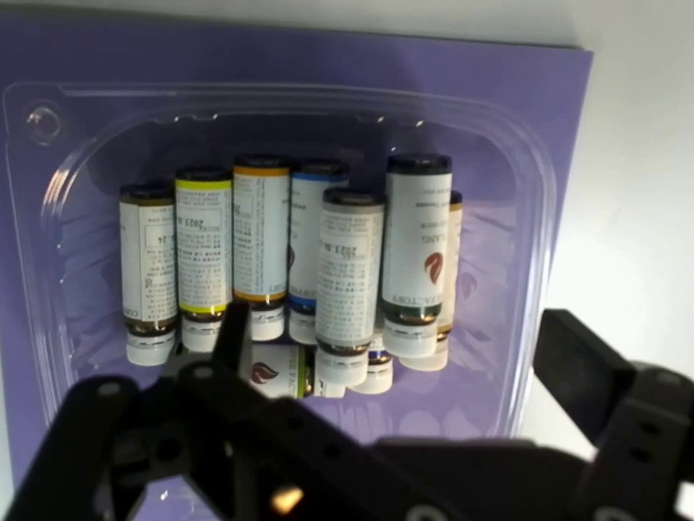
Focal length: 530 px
> Would the higher-looking bottle located at (x=260, y=171) be narrow enough for fingers opened to 1.1cm?
No
> What displacement of the higher-looking bottle located at (x=260, y=171), in camera-frame left/right, up/down and forward/back, would make it coincide with the lower-looking bottle located at (x=283, y=373)? In centimeters, please. Positive means left and down and forward.
[-0.8, 8.6, 2.5]
